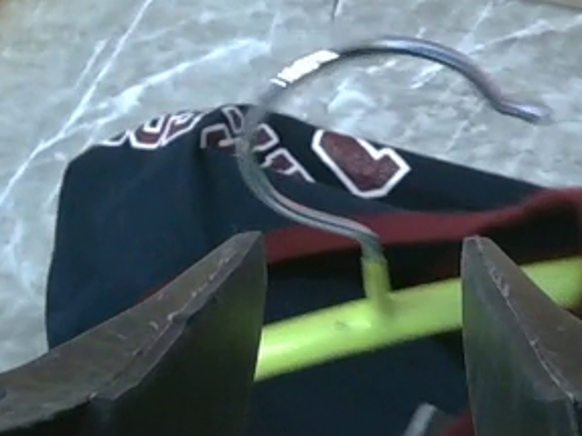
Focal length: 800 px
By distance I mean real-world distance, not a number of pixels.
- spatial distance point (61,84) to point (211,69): 10 cm
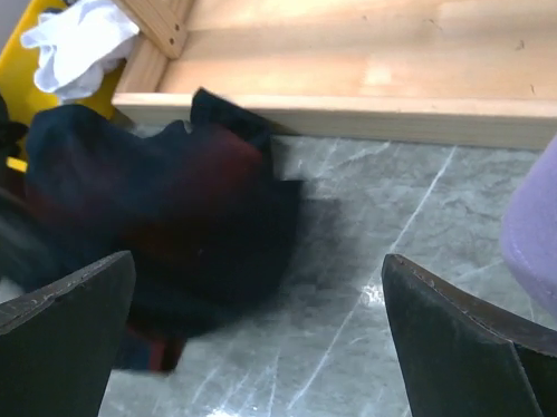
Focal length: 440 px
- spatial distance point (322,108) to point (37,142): 34 cm
